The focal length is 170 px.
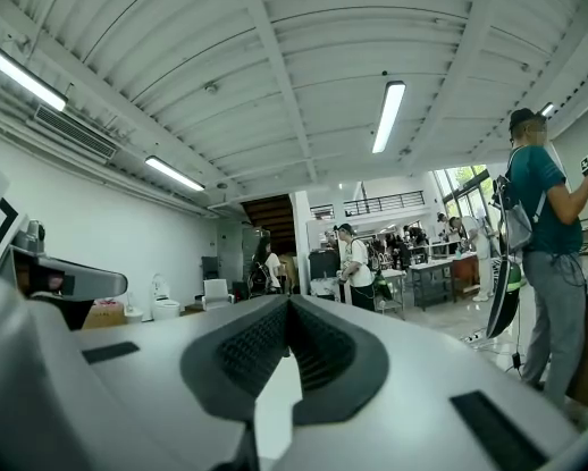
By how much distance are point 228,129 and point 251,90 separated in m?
0.67

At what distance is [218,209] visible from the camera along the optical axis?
4.13 meters

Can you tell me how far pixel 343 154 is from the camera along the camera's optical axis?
2631 millimetres

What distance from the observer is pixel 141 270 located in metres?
2.51

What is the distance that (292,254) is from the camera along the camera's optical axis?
13.252 ft

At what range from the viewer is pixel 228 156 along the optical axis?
7.799 ft

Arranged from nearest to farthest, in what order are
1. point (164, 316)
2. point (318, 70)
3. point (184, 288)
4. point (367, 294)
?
point (318, 70), point (367, 294), point (164, 316), point (184, 288)

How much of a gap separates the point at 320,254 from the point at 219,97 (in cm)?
299.0

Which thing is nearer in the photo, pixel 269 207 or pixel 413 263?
pixel 413 263

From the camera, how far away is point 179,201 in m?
3.05

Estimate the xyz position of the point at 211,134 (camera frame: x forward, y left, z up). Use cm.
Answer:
(185.0, 108.2, 128.7)

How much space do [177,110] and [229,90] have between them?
668mm

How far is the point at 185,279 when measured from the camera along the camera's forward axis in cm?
355.4

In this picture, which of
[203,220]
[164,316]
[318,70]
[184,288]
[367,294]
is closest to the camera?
[318,70]

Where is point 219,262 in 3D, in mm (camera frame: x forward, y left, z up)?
(4759, 2145, -824)

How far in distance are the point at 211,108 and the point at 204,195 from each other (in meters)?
2.45

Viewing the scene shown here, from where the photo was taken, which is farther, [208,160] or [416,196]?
[416,196]

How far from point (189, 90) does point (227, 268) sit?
442.5cm

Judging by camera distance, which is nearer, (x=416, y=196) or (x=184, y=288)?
(x=184, y=288)

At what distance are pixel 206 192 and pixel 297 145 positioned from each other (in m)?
2.32

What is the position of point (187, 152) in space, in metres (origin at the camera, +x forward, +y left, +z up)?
(2.010, 1.520, 1.137)

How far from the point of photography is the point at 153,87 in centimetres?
99.9

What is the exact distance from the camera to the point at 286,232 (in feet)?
14.58
